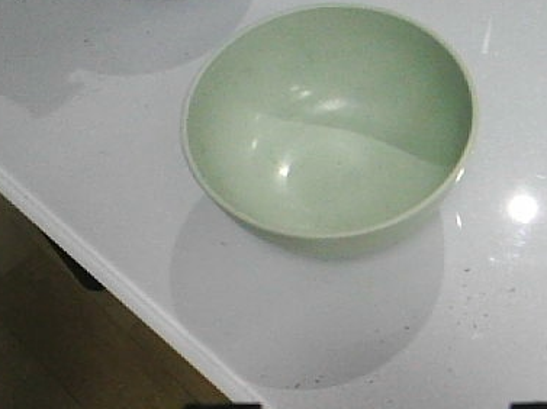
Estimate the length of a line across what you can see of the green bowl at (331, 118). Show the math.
True size: about 12.8 cm
Edges: (183, 123), (472, 123)
Apparent size = 472 - 183 = 289 px
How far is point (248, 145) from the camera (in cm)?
35.6
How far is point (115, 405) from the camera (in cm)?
111.5
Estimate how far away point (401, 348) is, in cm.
32.8
